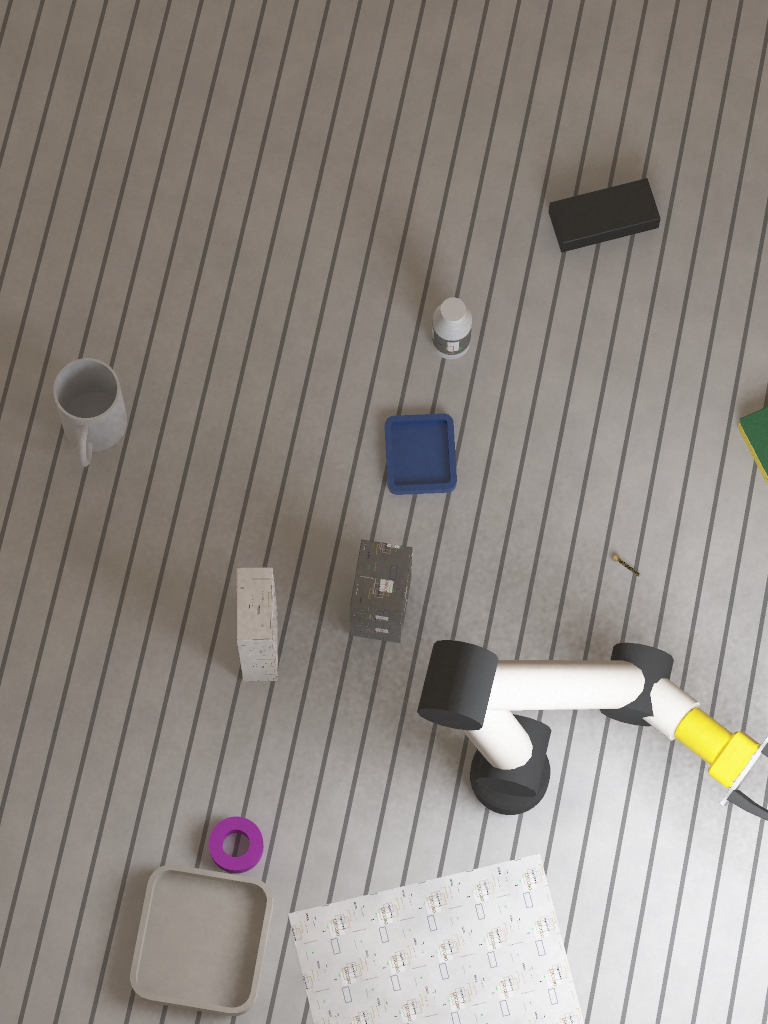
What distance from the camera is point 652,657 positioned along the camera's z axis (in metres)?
3.37

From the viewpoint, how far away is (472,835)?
3.45 metres

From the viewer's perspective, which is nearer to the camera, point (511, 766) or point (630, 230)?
point (511, 766)

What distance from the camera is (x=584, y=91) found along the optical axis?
373.6 cm

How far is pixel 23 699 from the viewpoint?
3495 millimetres

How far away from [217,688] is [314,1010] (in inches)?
15.47

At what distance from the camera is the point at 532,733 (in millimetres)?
3340

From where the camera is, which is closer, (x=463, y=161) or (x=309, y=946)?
(x=309, y=946)

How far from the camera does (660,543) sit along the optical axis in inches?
140.00

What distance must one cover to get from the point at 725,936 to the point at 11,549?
0.95 meters

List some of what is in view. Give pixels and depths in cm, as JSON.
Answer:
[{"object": "mug", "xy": [90, 406], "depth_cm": 360.2}, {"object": "bottle", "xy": [451, 329], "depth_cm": 354.7}]

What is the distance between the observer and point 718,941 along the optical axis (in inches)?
134.30

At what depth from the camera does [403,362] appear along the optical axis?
3625 mm

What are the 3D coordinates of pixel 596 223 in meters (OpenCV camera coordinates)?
(0.259, -0.352, 3.648)

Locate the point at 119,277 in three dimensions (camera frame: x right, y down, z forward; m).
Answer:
(-0.323, -0.287, 3.657)

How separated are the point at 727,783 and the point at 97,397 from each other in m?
0.89

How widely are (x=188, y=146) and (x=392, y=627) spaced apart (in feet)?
2.25

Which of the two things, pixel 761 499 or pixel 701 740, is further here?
pixel 761 499
